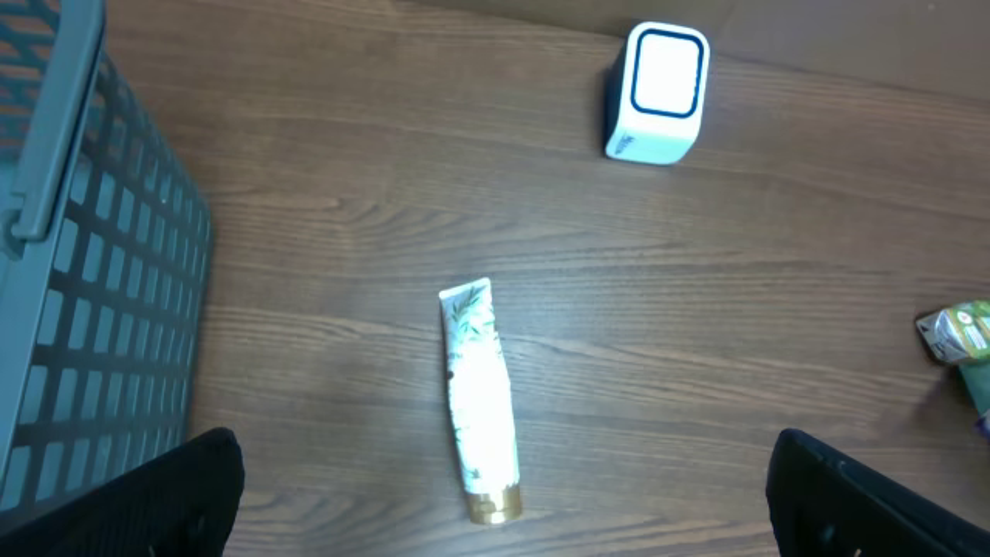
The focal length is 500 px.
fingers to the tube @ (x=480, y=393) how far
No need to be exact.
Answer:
14 inches.
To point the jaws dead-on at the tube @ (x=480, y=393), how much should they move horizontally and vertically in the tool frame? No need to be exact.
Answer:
Left by 1 inch and down by 8 inches.
